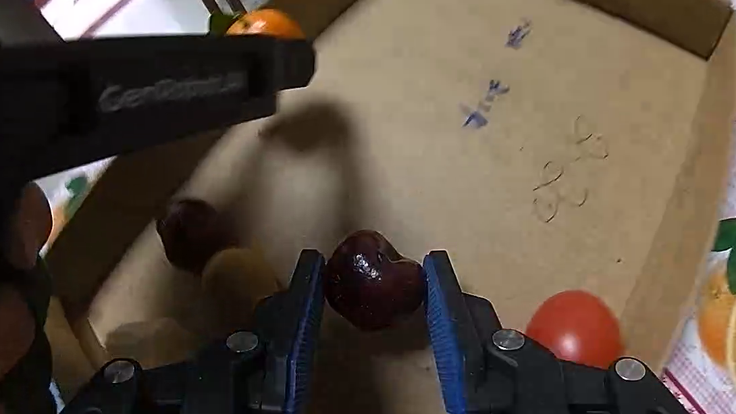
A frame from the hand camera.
<question>In the photo, does the dark red fruit at [373, 286] lie right or left of the red tomato at [575, 326]?</question>
<answer>left</answer>
<question>depth check: moving the shallow cardboard box at [628, 55] to the dark red fruit at [373, 286], does it go closer to the camera or farther from it?</question>
<answer>closer</answer>
<question>With the dark red fruit at [373, 286] as the goal, is the required motion of the shallow cardboard box at [628, 55] to the left or to the right in the image?</question>
<answer>left</answer>
